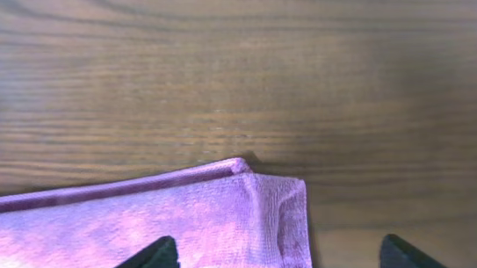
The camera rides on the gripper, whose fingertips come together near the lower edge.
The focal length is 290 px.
Measured only along the gripper's pointing direction, how far away from the fingertips is the purple terry cloth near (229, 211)? (Unit: inches) Answer: around 3.1 in
how much to nudge the hand left or right for the purple terry cloth
(Unit: inches) Answer: left by 1.2 in
